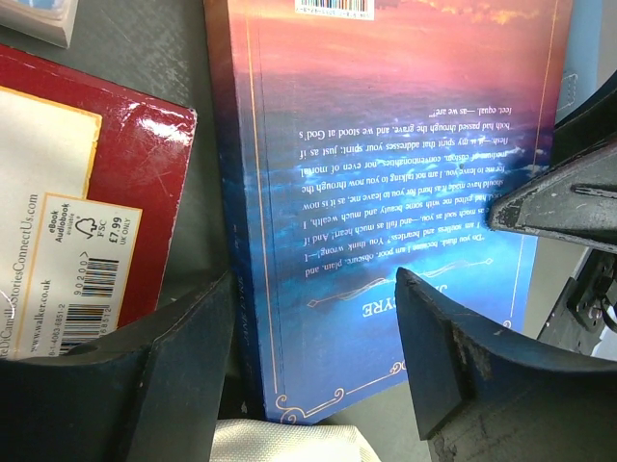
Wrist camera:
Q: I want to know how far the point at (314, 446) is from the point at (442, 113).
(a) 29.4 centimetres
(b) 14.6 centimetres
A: b
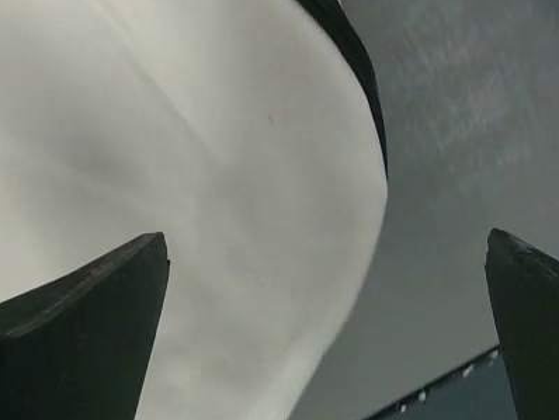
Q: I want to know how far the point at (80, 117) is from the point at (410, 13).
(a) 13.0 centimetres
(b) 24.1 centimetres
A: a
